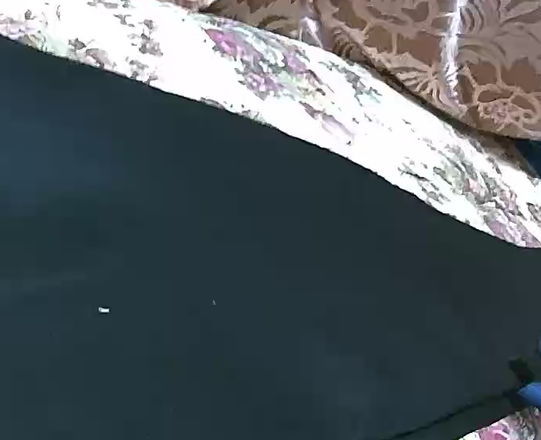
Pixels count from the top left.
Pixel 278,74 appears at a camera distance of 49.5 centimetres.
The camera is separated from pixel 105,20 by 39.0 centimetres.
The distance of pixel 184,62 from pixel 494,43 is about 48.3 centimetres.
The distance between the camera and pixel 284,125 comes out to 40.5 centimetres.
The depth of pixel 184,62 is 39.9 centimetres.
Between pixel 273,351 and pixel 238,28, the one more in the foreground is pixel 273,351.
